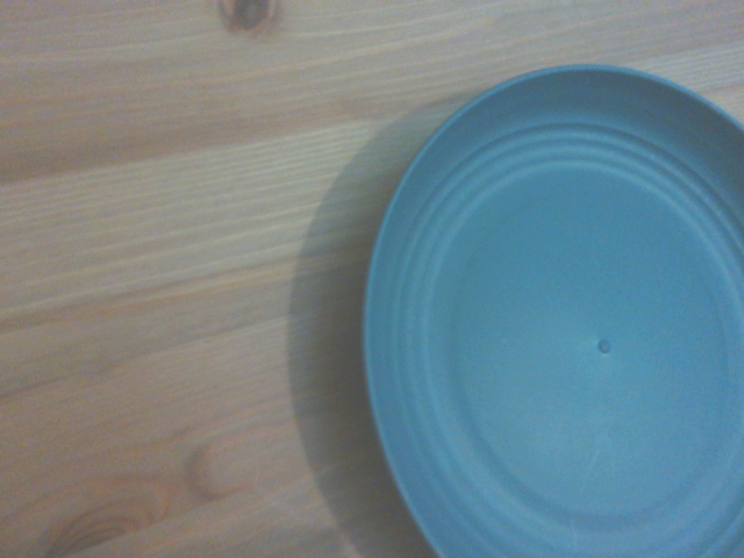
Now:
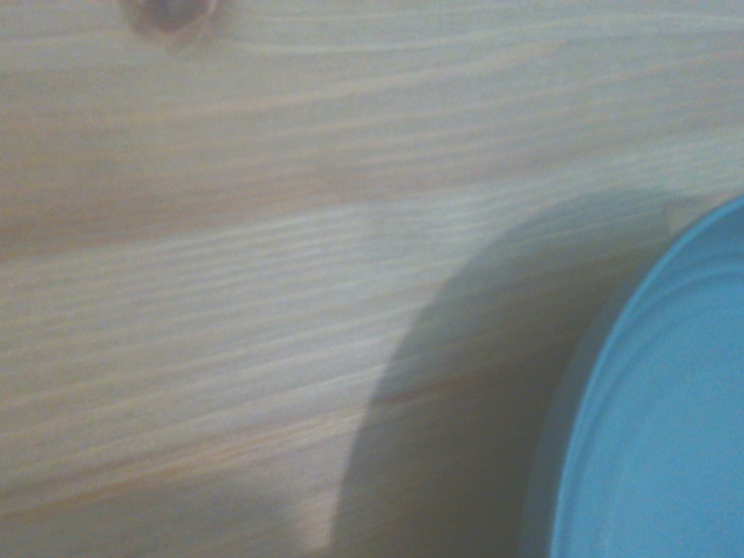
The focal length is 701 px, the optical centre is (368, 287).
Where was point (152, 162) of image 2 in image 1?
[240, 101]
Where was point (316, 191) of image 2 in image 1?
[337, 115]
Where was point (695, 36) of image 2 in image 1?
[606, 4]
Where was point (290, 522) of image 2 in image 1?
[332, 307]
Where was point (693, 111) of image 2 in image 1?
[606, 55]
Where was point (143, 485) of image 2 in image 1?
[246, 280]
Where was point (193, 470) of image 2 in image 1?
[273, 274]
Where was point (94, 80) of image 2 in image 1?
[206, 57]
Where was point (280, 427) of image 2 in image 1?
[323, 253]
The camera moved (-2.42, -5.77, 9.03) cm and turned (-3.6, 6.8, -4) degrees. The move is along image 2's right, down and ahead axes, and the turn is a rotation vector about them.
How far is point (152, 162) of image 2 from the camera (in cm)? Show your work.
Same point in image 1: (240, 101)
Lens distortion: small
Corrected for the turn = (240, 101) rotated by (3.6, -6.8, 4) degrees = (164, 35)
Disparity in y = 35 - 162 = -127 px
Pixels from centre = 35 - 287 = -252 px
Depth = (focal length · move down - pixels from centre · move ahead) / disparity = (701 · (-5.77) - (-252) · 9.03) / (-127) = (-4044.77 - (-2275.56)) / (-127) = -1769.21 / (-127) = 13.9 cm
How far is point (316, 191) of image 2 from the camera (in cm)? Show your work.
Same point in image 1: (337, 115)
Lens distortion: small
Corrected for the turn = (337, 115) rotated by (3.6, -6.8, 4) degrees = (266, 60)
Disparity in y = 60 - 191 = -131 px
Pixels from centre = 60 - 287 = -227 px
Depth = (focal length · move down - pixels from centre · move ahead) / disparity = (701 · (-5.77) - (-227) · 9.03) / (-131) = (-4044.77 - (-2049.81)) / (-131) = -1994.96 / (-131) = 15.2 cm
